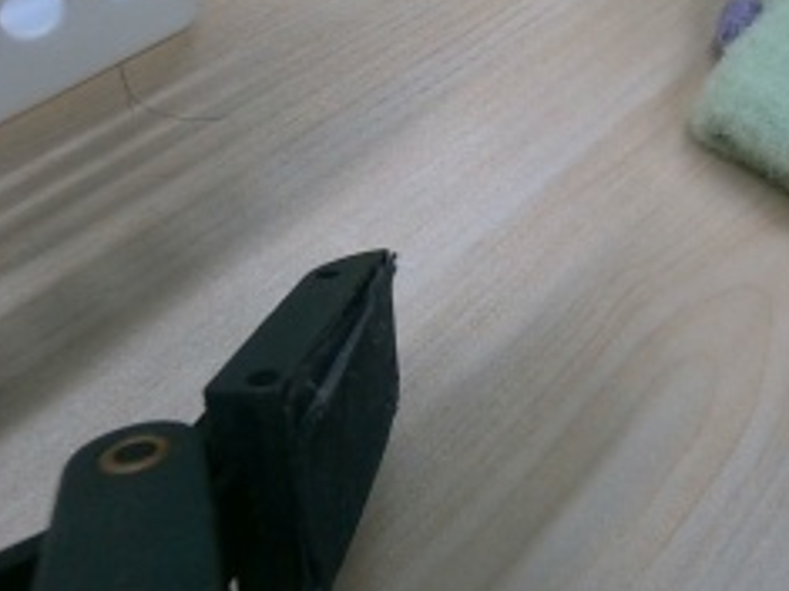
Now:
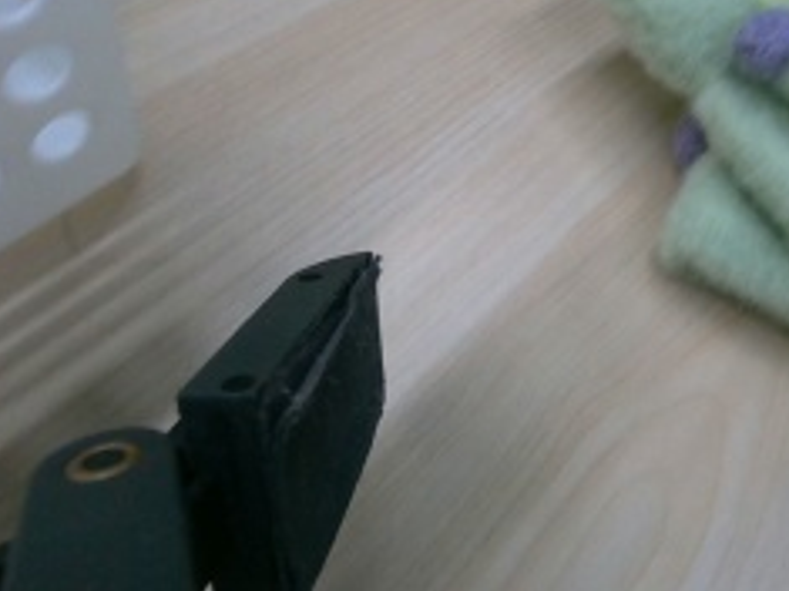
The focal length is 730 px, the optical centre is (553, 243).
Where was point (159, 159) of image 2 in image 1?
[214, 21]
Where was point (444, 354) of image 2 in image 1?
[494, 228]
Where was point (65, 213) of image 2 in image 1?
[122, 64]
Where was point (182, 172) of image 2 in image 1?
[238, 36]
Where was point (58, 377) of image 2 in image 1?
[116, 217]
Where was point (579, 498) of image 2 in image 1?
[625, 374]
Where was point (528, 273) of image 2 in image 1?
[578, 160]
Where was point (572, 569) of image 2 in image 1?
[617, 439]
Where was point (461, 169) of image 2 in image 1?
[513, 56]
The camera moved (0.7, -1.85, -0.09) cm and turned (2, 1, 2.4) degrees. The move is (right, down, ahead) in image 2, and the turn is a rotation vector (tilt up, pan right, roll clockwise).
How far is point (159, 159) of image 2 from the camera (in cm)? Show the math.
In image 1: (214, 21)
Lens distortion: small
With the camera's turn undone = (214, 21) rotated by (-2, -1, -2.4) degrees = (193, 61)
Disparity in y = 61 - 159 = -98 px
Pixels from centre = 61 - 243 = -182 px
Depth = (focal length * move down - pixels from centre * move ahead) / disparity = (730 * (-1.85) - (-182) * (-0.09)) / (-98) = (-1350.5 - 16.38) / (-98) = -1366.88 / (-98) = 13.9 cm
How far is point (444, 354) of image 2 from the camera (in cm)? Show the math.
In image 1: (494, 228)
Lens distortion: small
With the camera's turn undone = (494, 228) rotated by (-2, -1, -2.4) degrees = (481, 256)
Disparity in y = 256 - 354 = -98 px
Pixels from centre = 256 - 243 = 13 px
Depth = (focal length * move down - pixels from centre * move ahead) / disparity = (730 * (-1.85) - 13 * (-0.09)) / (-98) = (-1350.5 - (-1.17)) / (-98) = -1349.33 / (-98) = 13.8 cm
